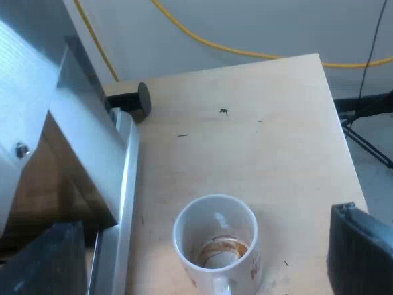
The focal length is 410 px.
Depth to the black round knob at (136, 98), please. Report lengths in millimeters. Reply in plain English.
In this image, the depth of the black round knob at (136, 98) is roughly 605 mm.
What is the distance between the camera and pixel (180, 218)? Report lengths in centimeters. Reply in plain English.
From where the picture was taken, pixel (180, 218) is about 40.2 cm away.
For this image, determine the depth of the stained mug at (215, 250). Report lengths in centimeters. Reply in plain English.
In camera coordinates, the stained mug at (215, 250) has a depth of 46.0 cm.
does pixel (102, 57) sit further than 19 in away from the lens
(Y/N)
Y.
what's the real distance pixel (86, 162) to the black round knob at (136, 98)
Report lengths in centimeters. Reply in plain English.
The 3D distance between pixel (86, 162) and the black round knob at (136, 98) comes to 22.6 cm.
